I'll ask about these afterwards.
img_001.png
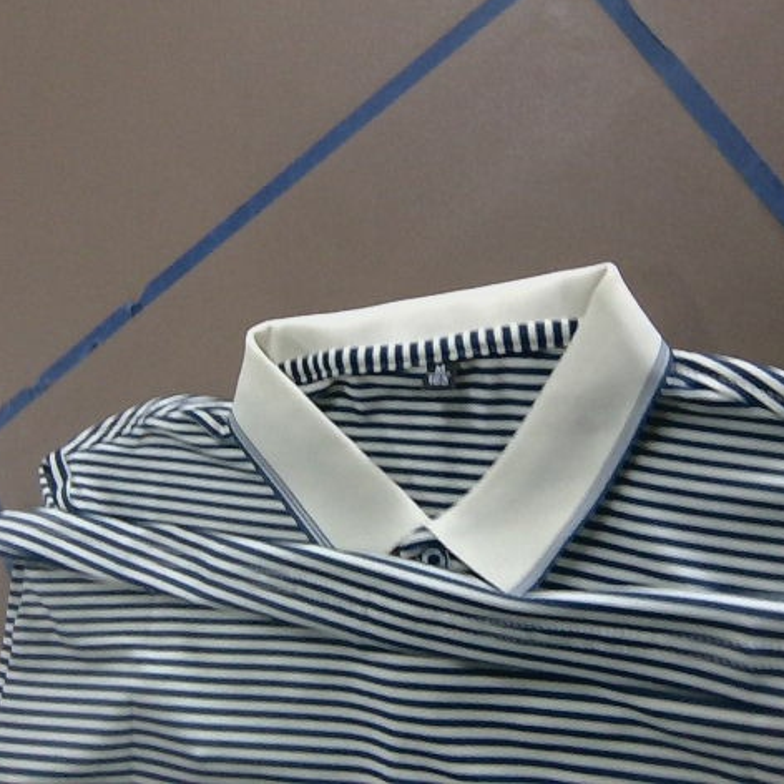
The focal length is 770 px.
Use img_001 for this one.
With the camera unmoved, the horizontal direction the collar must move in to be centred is left.
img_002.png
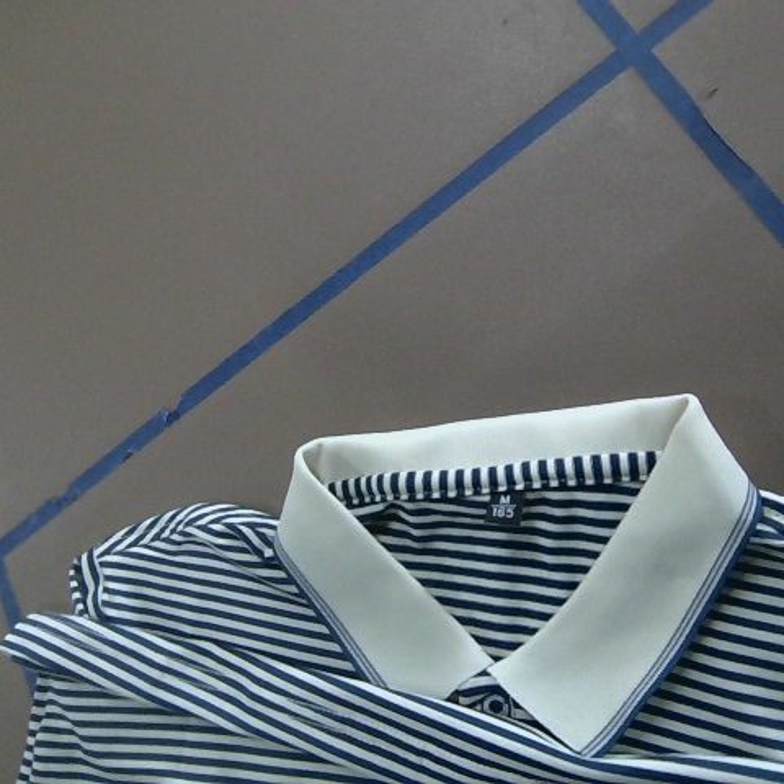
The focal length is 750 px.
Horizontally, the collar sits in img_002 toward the right.
